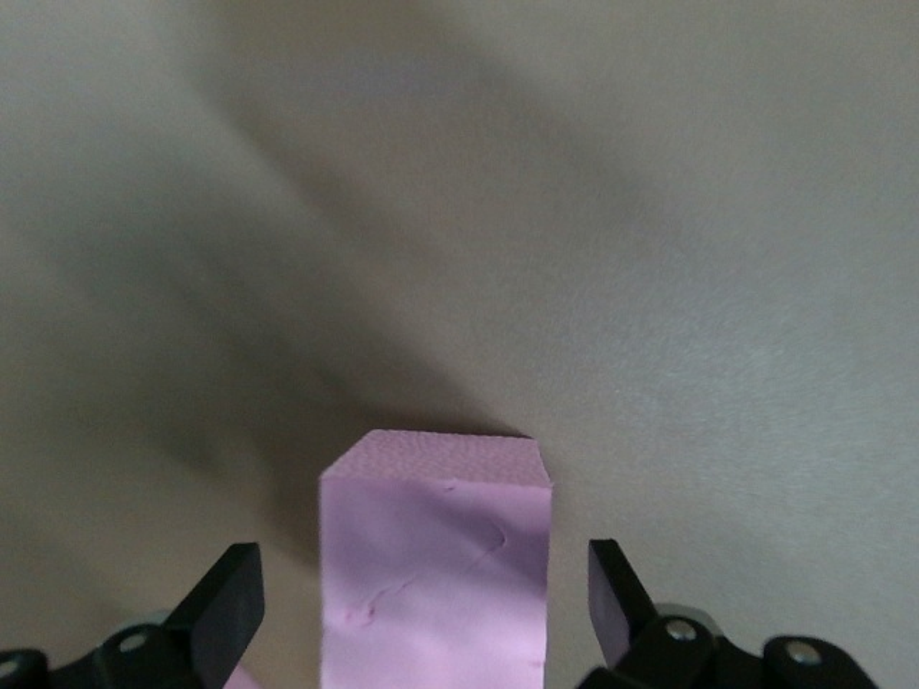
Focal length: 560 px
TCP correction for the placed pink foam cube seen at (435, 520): right by 0.4 centimetres / up by 1.8 centimetres
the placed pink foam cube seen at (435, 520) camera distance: 14.1 centimetres
